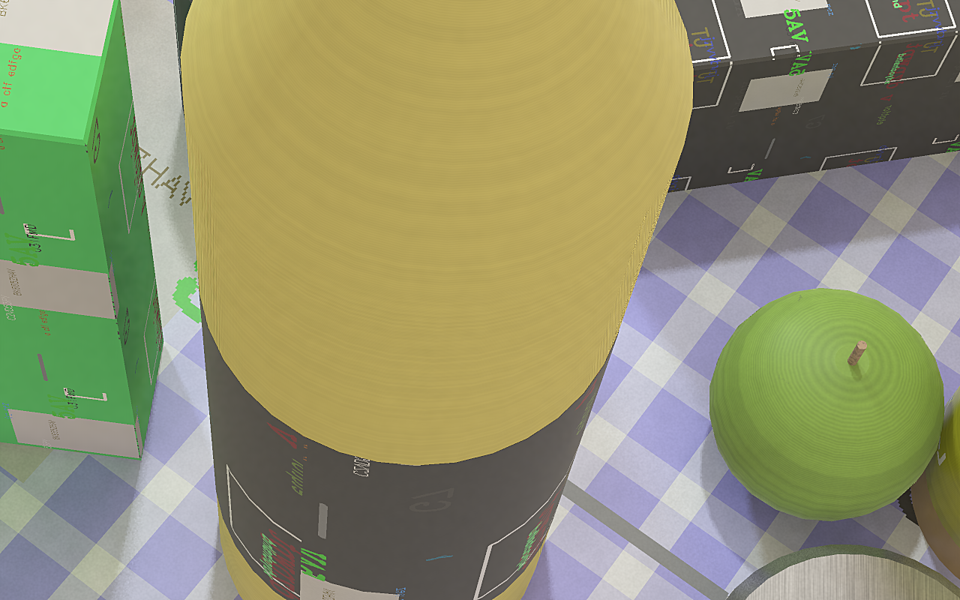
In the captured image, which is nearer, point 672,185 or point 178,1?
point 178,1

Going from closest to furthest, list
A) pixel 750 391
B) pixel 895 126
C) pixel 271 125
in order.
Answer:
pixel 271 125 < pixel 750 391 < pixel 895 126

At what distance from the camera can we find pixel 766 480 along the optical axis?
21.34 inches

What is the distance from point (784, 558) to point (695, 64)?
132 mm

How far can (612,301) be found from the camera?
0.376 metres

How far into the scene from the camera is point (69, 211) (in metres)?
0.435

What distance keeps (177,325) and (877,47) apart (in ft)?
0.682

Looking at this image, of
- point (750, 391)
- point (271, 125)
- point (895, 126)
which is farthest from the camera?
point (895, 126)

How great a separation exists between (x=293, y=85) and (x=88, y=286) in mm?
158

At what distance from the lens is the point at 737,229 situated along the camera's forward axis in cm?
61.2

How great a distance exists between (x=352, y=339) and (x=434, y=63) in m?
0.065

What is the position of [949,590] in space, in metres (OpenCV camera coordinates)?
(0.120, 0.075, 0.532)

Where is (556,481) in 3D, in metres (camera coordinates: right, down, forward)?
(0.017, 0.041, 0.467)

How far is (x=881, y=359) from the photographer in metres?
0.535

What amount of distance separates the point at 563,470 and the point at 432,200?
0.152 meters

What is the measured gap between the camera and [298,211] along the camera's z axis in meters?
0.334

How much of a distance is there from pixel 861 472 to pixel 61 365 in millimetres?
204

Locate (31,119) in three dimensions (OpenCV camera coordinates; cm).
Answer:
(-8.9, -3.6, 41.0)

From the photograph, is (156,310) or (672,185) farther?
(672,185)

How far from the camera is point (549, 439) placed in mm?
423

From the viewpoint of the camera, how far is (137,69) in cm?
61.8

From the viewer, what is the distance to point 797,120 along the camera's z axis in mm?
589

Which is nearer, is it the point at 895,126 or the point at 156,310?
the point at 156,310
